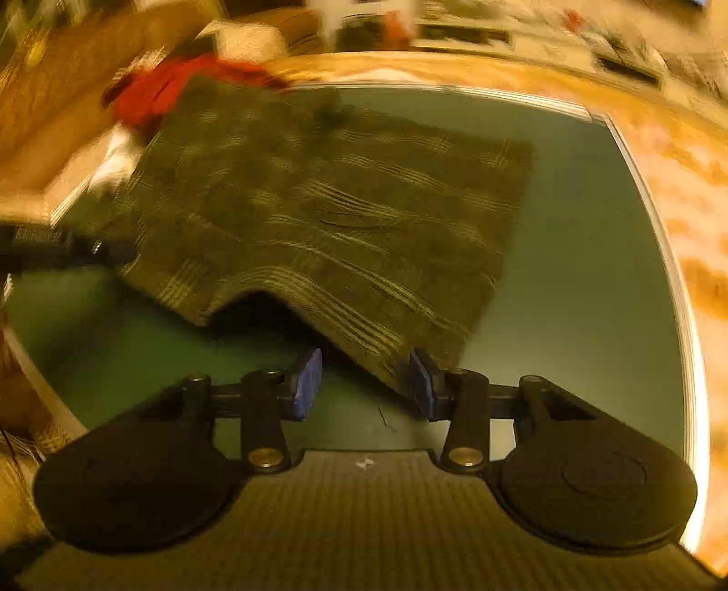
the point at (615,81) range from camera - 1.214 meters
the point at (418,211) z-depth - 0.260 meters
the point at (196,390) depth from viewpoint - 0.082 meters
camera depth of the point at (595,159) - 0.306 meters
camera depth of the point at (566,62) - 1.288 meters
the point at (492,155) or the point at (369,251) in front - the point at (369,251)
